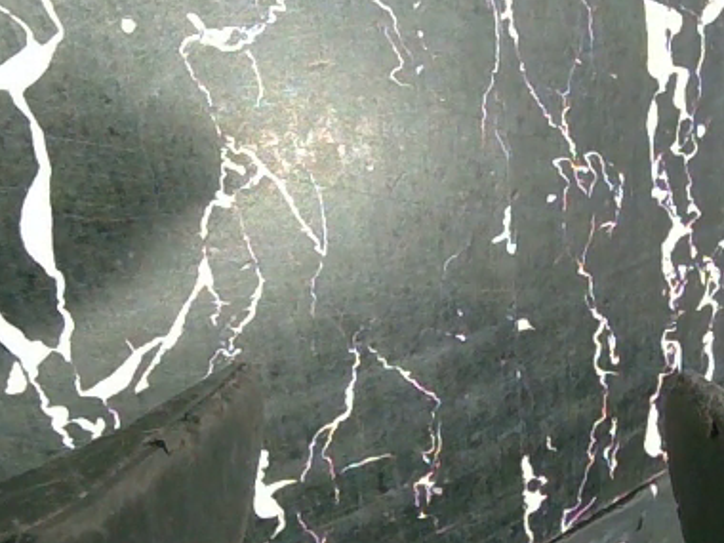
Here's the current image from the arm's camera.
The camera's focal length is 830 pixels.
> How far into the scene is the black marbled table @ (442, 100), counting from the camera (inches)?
About 9.1 inches.
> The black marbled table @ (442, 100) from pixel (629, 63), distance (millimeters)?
About 74 millimeters, straight-line.
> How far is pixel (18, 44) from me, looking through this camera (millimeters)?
Somewhere near 178 millimeters.
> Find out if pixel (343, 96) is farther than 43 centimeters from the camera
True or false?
False.
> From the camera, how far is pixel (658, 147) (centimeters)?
It's about 27.8 centimeters away.
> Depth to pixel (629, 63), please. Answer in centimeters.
Estimated at 26.0 centimeters.
